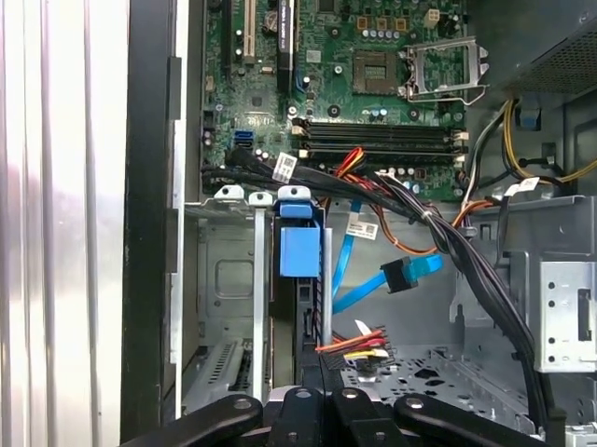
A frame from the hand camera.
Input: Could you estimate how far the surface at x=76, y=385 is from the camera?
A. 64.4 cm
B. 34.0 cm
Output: B
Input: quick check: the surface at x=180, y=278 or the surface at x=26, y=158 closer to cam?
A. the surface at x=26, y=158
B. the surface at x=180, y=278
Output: B
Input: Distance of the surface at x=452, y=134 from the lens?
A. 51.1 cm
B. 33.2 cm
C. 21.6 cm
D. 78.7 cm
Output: B
